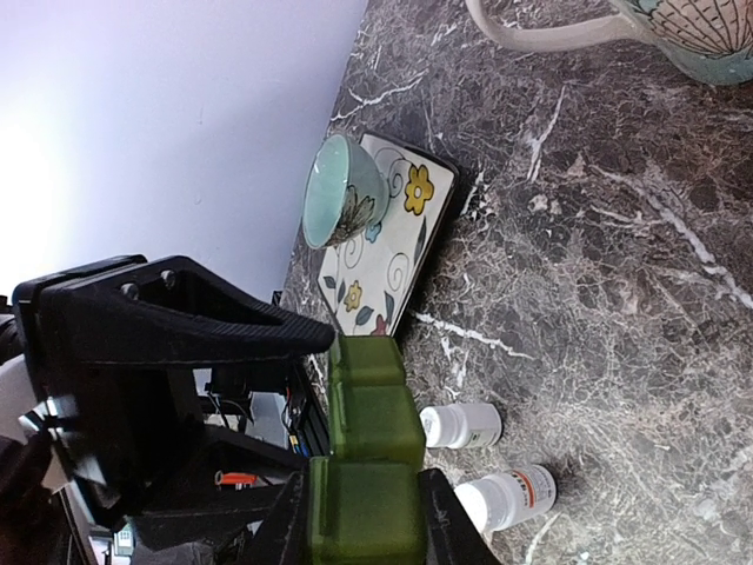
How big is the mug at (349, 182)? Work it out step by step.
Actual size: about 9.6 cm
Endpoints: (339, 243), (356, 142)
Apparent size = sqrt((356 - 339)^2 + (243 - 142)^2) = 102 px
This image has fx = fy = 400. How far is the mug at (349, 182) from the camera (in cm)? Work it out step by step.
Depth = focal length * actual size / apparent size = 400 * 9.6 / 102 = 37.6 cm
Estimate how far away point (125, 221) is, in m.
0.631
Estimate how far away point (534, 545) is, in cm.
19.6
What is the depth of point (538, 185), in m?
0.243
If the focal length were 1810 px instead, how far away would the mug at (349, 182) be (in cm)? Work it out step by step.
Depth = focal length * actual size / apparent size = 1810 * 9.6 / 102 = 170.4 cm
